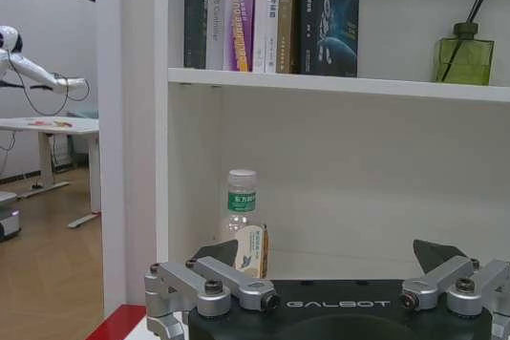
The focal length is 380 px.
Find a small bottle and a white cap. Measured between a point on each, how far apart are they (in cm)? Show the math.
Small bottle: pixel (463, 57), depth ≈ 62.9 cm
White cap: pixel (239, 177), depth ≈ 52.4 cm
Difference in the image plane ≈ 40.6 cm
Depth difference = 62.9 − 52.4 = 10.5 cm
Total distance = √(difference in the image plane² + depth difference²) = √(40.6² + 10.5²) = 41.9 cm
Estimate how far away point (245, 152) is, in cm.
72.9
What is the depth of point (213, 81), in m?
0.437
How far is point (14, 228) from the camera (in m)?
2.530
